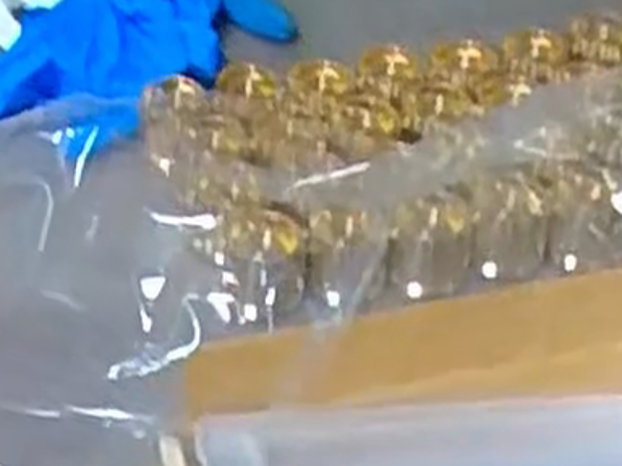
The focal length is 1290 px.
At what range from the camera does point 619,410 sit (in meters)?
0.422

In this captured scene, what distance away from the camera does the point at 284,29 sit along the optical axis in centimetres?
60.6

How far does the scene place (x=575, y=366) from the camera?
0.423 meters

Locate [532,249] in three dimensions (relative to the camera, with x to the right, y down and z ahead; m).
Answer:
(0.082, 0.006, 0.502)

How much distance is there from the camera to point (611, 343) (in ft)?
1.395

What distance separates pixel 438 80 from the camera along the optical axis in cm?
55.7

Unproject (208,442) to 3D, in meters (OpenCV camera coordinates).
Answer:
(-0.031, 0.063, 0.386)

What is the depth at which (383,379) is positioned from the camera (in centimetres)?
40.5

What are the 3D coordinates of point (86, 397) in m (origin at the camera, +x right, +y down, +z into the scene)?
(-0.068, 0.050, 0.390)

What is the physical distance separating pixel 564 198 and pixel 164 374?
195 millimetres

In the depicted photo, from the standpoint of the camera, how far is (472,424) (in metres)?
0.412

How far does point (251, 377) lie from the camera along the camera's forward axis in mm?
391

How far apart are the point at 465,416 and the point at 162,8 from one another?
263mm

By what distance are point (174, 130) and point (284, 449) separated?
0.184 metres

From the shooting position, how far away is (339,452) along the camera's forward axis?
39.3 centimetres
